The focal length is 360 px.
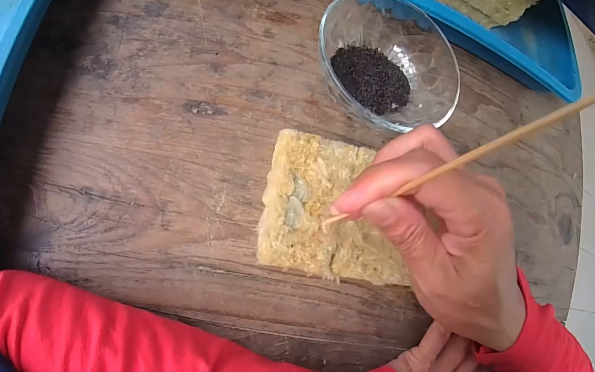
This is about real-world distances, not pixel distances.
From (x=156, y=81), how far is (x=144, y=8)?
2.25 inches

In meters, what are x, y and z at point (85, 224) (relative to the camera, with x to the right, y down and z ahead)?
(-0.118, 0.019, 0.173)

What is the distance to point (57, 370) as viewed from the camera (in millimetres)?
102

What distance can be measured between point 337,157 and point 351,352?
0.397 feet

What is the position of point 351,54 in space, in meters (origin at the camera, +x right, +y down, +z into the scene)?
(0.037, -0.087, 0.224)

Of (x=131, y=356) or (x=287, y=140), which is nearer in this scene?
(x=131, y=356)

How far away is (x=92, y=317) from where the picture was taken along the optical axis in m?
0.125

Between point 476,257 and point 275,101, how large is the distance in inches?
5.67

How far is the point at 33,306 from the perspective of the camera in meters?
0.114

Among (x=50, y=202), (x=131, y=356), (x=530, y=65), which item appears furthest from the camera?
(x=530, y=65)

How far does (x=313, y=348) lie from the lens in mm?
200

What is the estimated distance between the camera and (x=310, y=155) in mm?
194

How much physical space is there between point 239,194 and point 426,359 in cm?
14.9

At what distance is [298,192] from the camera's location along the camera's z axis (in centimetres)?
18.8

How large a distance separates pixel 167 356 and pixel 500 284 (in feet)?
0.494

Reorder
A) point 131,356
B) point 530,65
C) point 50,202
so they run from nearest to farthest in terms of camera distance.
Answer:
point 131,356 → point 50,202 → point 530,65

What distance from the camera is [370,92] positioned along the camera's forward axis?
0.732ft

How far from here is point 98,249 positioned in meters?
0.174

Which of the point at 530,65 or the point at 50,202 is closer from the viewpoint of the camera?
the point at 50,202

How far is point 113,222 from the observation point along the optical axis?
178 millimetres

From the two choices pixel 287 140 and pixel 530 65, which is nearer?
pixel 287 140

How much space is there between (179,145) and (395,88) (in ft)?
0.467

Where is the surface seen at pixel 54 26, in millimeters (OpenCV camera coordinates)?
(-154, -115, 180)
